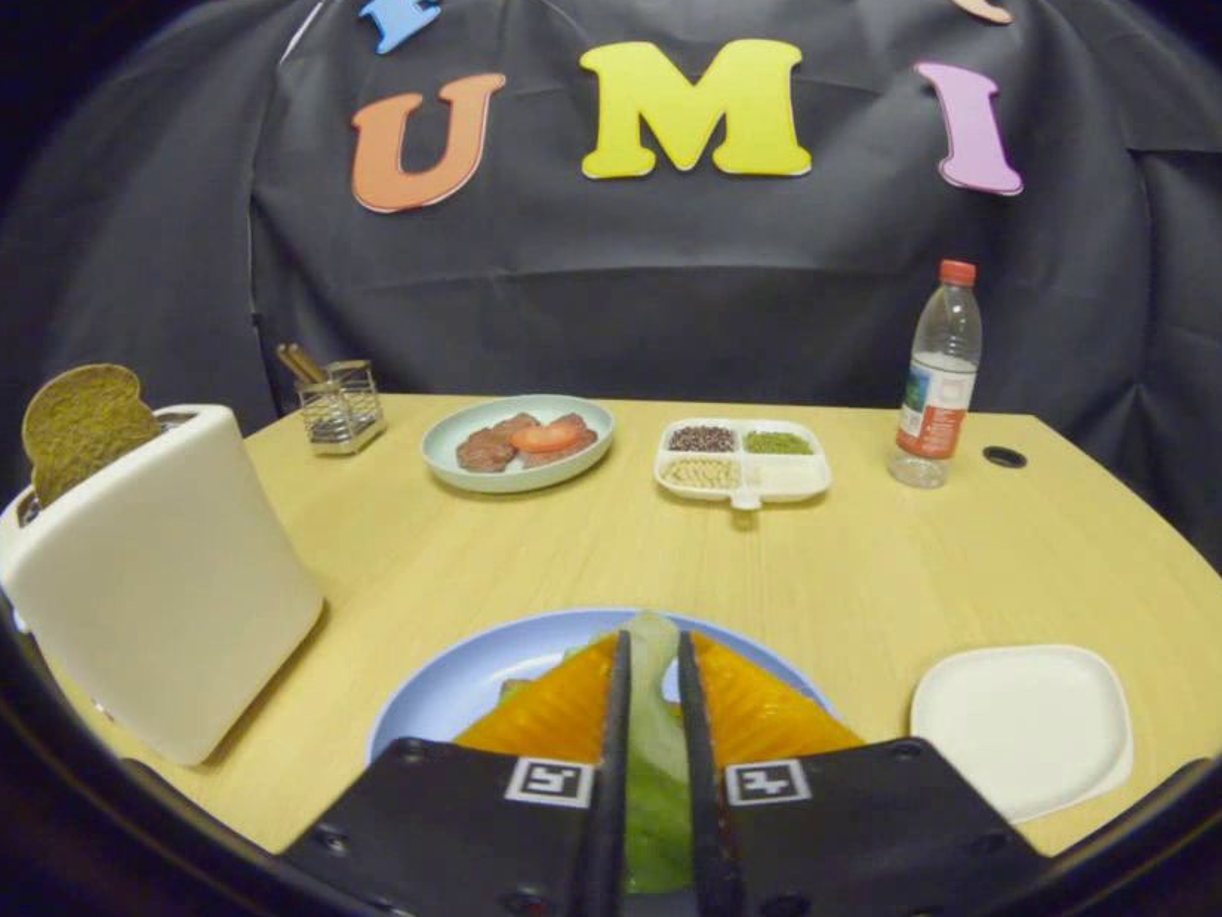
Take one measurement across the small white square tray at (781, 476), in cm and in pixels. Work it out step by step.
Physical size ≈ 16.6 cm
Edges: (655, 461), (828, 466)
Size in the image = √((828 − 655)² + (466 − 461)²) = 173 px
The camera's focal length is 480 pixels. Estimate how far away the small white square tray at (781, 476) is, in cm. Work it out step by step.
Distance from the camera = focal length × physical size / size in the image = 480 × 16.6 / 173 = 46.1 cm
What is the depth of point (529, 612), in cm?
27.1
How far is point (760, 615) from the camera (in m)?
0.272
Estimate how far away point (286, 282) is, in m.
0.642
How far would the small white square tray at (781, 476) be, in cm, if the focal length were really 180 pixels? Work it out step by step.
Distance from the camera = focal length × physical size / size in the image = 180 × 16.6 / 173 = 17.3 cm
